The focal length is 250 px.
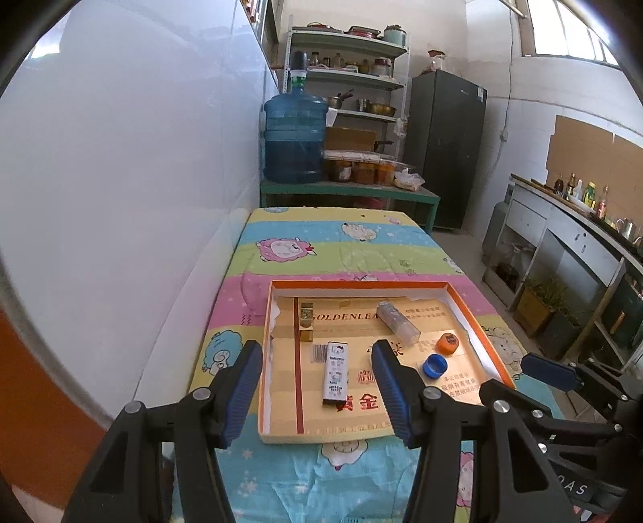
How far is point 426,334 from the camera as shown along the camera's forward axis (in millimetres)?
324

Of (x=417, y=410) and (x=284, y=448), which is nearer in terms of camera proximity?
(x=417, y=410)

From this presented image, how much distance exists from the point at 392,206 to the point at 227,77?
2270 mm

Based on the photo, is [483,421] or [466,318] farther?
[466,318]

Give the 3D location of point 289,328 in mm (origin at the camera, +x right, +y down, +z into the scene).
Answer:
(-38, 63, 325)

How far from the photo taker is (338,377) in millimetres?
255

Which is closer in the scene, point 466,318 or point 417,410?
point 417,410

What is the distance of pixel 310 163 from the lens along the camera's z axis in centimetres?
95.5

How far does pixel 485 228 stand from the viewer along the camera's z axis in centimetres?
189.4

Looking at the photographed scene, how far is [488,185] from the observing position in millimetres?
1780

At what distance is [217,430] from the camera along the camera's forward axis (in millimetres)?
62

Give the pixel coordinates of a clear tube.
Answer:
(398, 323)

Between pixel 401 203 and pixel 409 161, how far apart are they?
1.471ft

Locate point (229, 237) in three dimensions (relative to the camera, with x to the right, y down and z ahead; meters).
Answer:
(-0.184, -0.090, 0.482)

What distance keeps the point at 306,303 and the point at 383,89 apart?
234.8cm

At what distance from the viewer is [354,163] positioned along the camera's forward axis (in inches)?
39.19

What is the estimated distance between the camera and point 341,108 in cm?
177.0

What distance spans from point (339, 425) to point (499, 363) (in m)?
0.22

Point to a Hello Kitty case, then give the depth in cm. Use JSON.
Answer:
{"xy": [334, 371], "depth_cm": 26.1}

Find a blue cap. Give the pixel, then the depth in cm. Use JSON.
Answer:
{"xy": [435, 366], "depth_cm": 27.5}

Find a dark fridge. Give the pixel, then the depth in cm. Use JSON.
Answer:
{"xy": [444, 145], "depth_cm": 163.6}

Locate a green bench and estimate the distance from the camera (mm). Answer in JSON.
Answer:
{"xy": [346, 189], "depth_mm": 977}

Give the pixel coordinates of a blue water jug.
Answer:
(294, 141)
